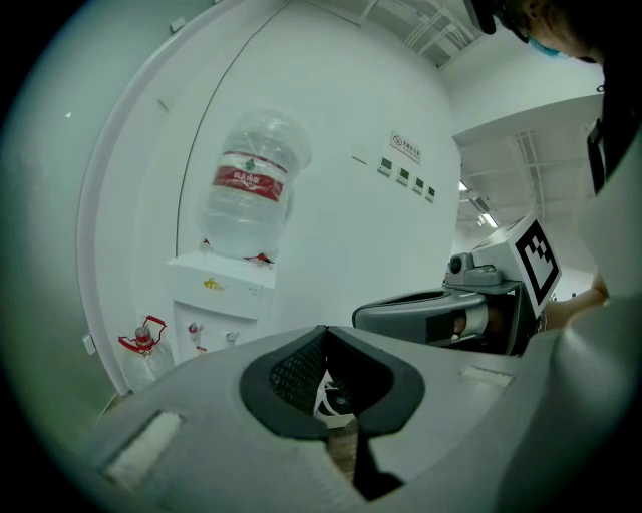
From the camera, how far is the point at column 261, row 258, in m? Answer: 0.436 meters.
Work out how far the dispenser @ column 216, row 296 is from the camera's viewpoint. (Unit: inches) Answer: 12.6 inches.
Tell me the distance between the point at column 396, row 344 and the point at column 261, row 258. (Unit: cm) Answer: 43.0 centimeters.
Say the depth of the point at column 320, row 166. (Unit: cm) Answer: 61.3 centimeters.
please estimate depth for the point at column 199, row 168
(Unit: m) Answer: 0.456 meters.
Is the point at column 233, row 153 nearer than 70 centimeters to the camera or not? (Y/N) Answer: Y.
